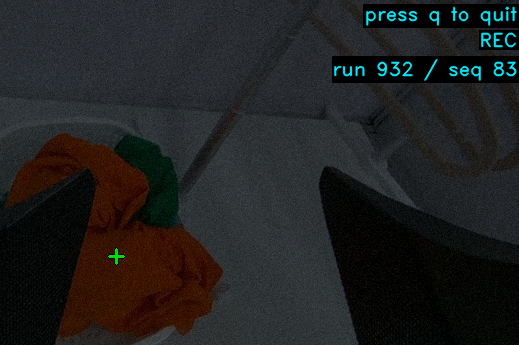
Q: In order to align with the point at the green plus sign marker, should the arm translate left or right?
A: left
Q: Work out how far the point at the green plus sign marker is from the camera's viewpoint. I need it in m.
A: 0.454
